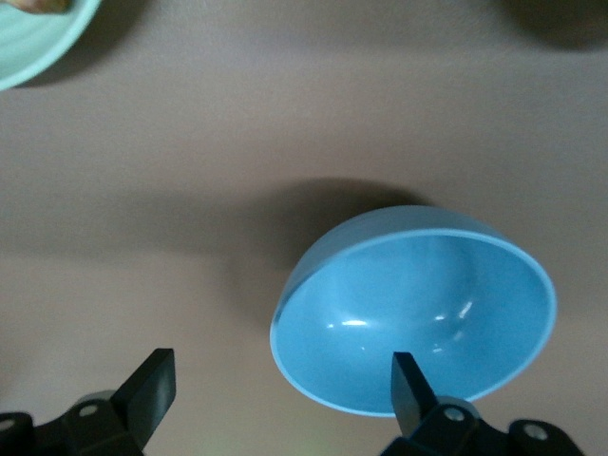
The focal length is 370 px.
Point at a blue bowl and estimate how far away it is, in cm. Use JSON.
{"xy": [417, 310], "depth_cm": 22.5}
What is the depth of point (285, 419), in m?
0.325
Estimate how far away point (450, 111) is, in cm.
17.2
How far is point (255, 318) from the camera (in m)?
0.252
